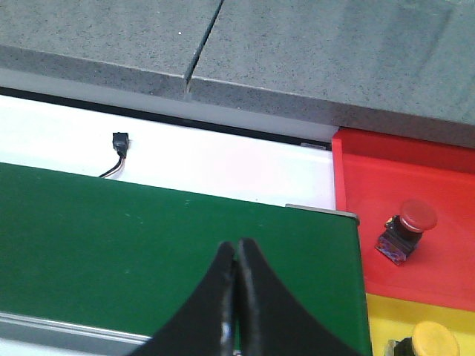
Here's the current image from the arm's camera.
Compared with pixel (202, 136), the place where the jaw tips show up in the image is lower.
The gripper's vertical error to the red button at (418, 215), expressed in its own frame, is 11 cm down.
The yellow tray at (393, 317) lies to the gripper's right.
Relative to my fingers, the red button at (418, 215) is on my right.
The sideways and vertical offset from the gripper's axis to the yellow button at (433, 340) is 16 cm to the right and 16 cm down.
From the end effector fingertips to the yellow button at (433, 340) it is 26 cm.
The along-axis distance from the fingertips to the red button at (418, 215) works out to 25 cm.
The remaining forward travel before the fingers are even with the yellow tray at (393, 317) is 21 cm.
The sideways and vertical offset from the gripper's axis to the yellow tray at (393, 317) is 16 cm to the right and 21 cm down.
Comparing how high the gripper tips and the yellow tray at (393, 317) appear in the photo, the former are higher.
